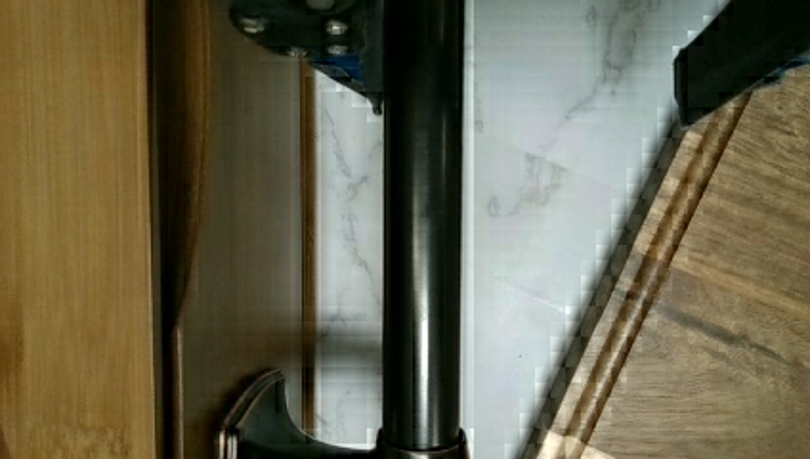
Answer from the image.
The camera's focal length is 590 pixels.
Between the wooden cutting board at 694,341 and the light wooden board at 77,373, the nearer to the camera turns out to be the light wooden board.
